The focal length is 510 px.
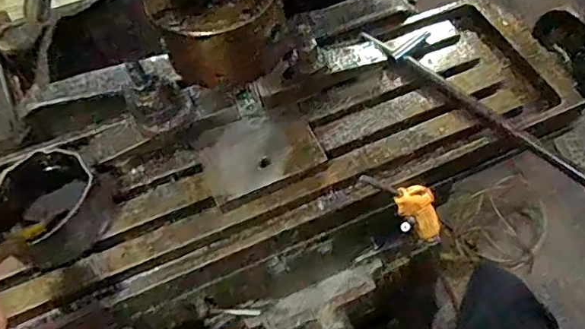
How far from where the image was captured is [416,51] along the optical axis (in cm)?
66.9

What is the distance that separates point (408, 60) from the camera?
2.138 feet

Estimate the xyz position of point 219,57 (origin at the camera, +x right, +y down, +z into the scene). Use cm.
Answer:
(-6.7, -10.3, 50.0)

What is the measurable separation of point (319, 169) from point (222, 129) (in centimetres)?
13.6

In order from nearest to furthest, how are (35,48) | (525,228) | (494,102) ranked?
(494,102), (35,48), (525,228)

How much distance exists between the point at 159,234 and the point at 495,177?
1173 millimetres

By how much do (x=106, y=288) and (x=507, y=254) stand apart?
3.744ft

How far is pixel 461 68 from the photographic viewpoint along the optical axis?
0.671 m

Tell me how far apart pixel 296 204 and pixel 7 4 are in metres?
1.443

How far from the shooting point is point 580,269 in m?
1.414

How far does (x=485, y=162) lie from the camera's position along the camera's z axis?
0.603 metres

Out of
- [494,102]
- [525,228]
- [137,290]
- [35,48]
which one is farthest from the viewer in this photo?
[525,228]

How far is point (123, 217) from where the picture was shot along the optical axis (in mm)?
599

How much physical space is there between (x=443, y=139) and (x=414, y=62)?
115 millimetres

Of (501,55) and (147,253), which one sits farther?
(501,55)

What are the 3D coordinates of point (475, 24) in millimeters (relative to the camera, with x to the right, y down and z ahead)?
(271, -207, 721)

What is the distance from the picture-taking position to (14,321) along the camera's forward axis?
0.551 m

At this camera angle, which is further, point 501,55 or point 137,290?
point 501,55

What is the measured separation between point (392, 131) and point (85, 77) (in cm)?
39.4

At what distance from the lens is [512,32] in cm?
68.0

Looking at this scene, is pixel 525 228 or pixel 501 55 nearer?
pixel 501 55

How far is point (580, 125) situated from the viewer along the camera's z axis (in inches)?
59.89

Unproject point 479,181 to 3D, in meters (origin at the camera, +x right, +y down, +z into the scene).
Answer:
(0.567, 0.053, 1.494)
